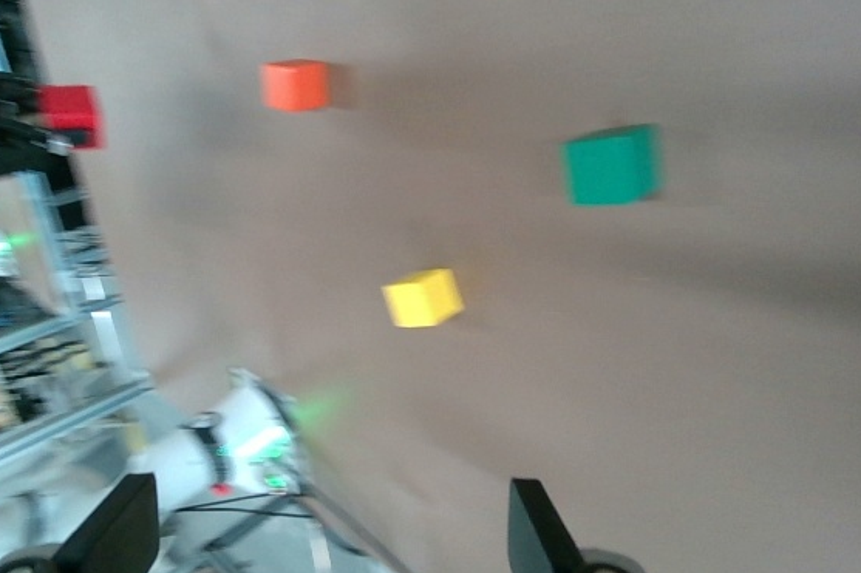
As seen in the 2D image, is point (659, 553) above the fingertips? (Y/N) N.
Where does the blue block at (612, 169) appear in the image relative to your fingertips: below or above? Above.
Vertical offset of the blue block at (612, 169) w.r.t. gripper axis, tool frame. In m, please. 0.103 meters up.
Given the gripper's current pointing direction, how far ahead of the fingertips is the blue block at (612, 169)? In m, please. 0.274 meters.
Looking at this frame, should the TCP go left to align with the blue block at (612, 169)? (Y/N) N.
